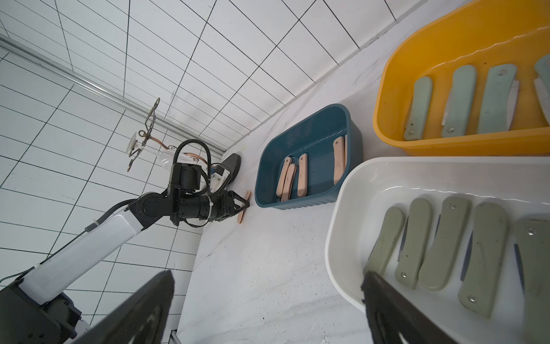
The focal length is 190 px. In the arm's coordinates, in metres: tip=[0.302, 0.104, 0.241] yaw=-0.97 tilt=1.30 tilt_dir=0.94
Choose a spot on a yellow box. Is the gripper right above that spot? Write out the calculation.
Yellow box: at (493, 32)
Where the gripper would land: (427, 314)
Gap right in the image: about 0.190 m
Gap up in the image: about 0.247 m
Image right, in the arm's axes = (cos(yaw), sin(yaw)) = (cos(-0.97), sin(-0.97)) = (0.565, -0.825)
Image up, in the arm's axes = (-sin(yaw), cos(yaw)) = (0.825, 0.565)
Move = gap right * image right + gap up * image up = 0.190 * (0.565, -0.825) + 0.247 * (0.825, 0.565) = (0.311, -0.017) m
Target = tip + move = (0.302, 0.104) + (0.311, -0.017) = (0.613, 0.087) m
Length of the move = sqrt(0.311^2 + (-0.017)^2) = 0.311 m
Lined up (within 0.02 m)? 0.311 >= 0.02, so no
